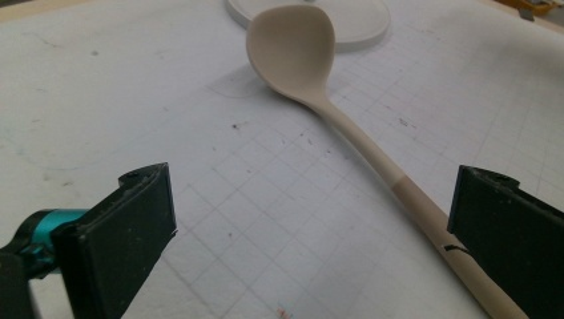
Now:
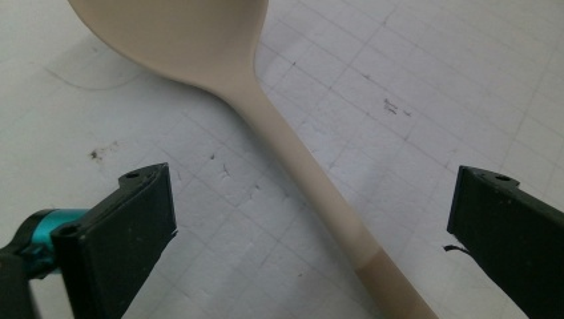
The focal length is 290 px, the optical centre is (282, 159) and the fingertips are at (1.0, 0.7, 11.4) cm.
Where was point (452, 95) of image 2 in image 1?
[441, 120]
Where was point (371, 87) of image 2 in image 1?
[391, 112]
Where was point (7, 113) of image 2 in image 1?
[186, 103]
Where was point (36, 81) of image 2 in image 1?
[201, 91]
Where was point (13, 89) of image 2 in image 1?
[189, 93]
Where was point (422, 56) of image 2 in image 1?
[420, 100]
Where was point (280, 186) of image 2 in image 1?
[341, 153]
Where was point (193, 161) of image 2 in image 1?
[291, 135]
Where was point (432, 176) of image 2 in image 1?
[433, 158]
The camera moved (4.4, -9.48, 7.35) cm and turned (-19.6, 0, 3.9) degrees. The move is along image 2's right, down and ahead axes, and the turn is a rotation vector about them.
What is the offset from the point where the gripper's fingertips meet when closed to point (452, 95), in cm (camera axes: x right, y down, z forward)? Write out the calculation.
Same point in image 1: (441, 120)
Lens distortion: small
With the camera's turn undone = (441, 120) rotated by (19.6, 0, -3.9) degrees = (453, -3)
Disparity in y = -3 − 95 = -98 px
Pixels from centre = -3 − 159 = -162 px
Depth = (focal length × move down − pixels from centre × move ahead) ÷ disparity = (290 × (-9.48) − (-162) × 7.35) ÷ (-98) = (-2749.2 − (-1190.7)) ÷ (-98) = -1558.5 ÷ (-98) = 15.9 cm
Right of the camera ≈ 9.5 cm
Down from the camera ≈ -3.6 cm
Offset = (right, down, depth) − fingertips = (9.5, -3.6, 15.9) − (1.0, 0.7, 11.4) = (8.5, -4.3, 4.5) cm
Between the fingers? no
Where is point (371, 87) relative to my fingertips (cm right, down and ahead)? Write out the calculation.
Same point in image 1: (391, 112)
Lens distortion: small
With the camera's turn undone = (391, 112) rotated by (19.6, 0, -3.9) degrees = (398, -9)
Disparity in y = -9 − 87 = -96 px
Pixels from centre = -9 − 159 = -168 px
Depth = (focal length × move down − pixels from centre × move ahead) ÷ disparity = (290 × (-9.48) − (-168) × 7.35) ÷ (-96) = (-2749.2 − (-1234.8)) ÷ (-96) = -1514.4 ÷ (-96) = 15.8 cm
Right of the camera = (x − centre x) × depth ÷ focal length = (371 − 282) × 15.8 ÷ 290 = 4.8 cm
Down from the camera = (y − centre y) × depth ÷ focal length = (87 − 159) × 15.8 ÷ 290 = -3.9 cm
Offset = (right, down, depth) − fingertips = (4.8, -3.9, 15.8) − (1.0, 0.7, 11.4) = (3.8, -4.6, 4.4) cm
Between the fingers? no
